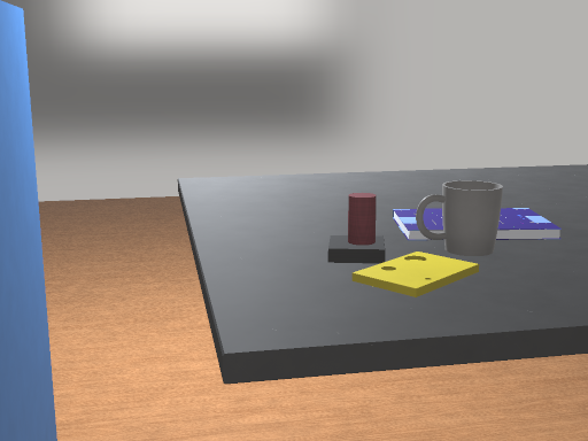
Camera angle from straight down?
78°
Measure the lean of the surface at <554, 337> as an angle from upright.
1°
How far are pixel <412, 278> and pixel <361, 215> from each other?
5.6 inches
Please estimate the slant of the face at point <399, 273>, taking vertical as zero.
88°
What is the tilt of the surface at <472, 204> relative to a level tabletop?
88°
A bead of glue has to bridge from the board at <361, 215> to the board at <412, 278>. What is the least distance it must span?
0.6 inches
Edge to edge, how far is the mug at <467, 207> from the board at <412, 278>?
1.4 inches
